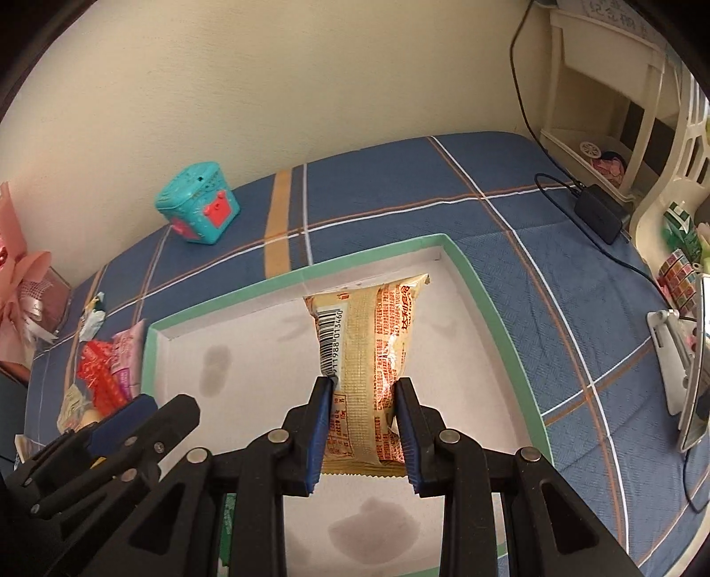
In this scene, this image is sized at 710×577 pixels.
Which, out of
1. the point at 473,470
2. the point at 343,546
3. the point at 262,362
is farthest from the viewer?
the point at 262,362

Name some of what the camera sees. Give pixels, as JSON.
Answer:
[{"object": "black charger", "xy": [599, 213]}, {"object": "pink ribboned gift", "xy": [27, 284]}]

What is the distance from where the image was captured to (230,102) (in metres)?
0.27

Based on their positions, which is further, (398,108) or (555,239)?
(398,108)

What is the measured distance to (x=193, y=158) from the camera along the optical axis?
1.052 ft

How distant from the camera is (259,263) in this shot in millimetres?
255

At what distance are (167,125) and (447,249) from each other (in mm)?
429

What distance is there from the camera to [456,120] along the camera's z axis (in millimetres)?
345

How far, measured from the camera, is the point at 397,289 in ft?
0.41

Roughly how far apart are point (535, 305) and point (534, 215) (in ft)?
0.40

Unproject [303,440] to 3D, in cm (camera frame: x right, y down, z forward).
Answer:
(-1.8, 4.0, 7.7)

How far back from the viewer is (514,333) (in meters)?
0.19

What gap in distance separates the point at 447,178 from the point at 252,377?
0.977 ft

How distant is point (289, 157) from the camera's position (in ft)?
1.20

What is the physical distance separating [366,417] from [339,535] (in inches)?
4.29

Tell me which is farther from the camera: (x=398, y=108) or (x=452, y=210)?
(x=398, y=108)

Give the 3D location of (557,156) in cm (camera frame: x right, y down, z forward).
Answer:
(35.8, -28.2, 33.8)

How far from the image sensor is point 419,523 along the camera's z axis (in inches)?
5.22
